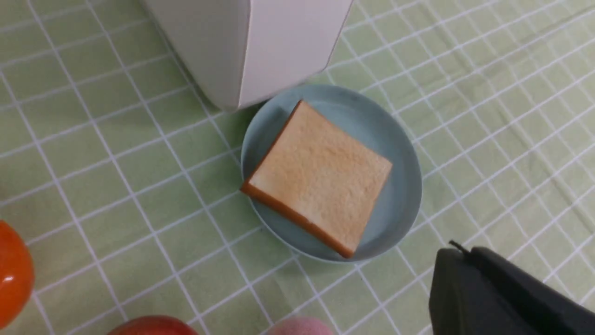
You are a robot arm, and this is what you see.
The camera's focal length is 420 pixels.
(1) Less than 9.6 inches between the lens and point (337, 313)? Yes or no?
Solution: No
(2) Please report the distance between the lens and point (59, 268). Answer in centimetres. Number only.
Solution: 33.9
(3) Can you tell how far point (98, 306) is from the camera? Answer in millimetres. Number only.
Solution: 336
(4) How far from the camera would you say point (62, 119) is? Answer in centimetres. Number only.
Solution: 38.8
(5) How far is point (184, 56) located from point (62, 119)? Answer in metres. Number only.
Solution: 0.125
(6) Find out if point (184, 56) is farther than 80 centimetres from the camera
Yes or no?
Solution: No
